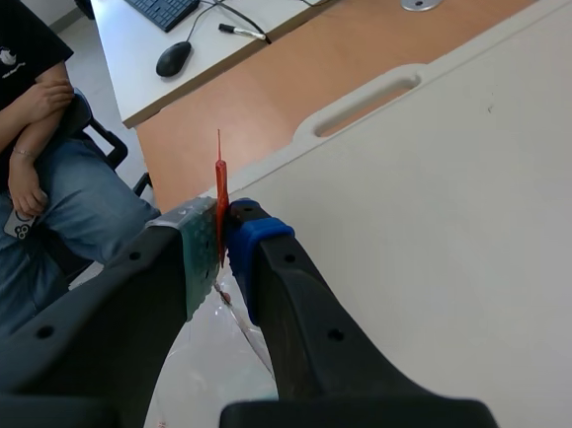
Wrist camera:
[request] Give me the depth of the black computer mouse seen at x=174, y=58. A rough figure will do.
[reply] Approx. 0.83 m.
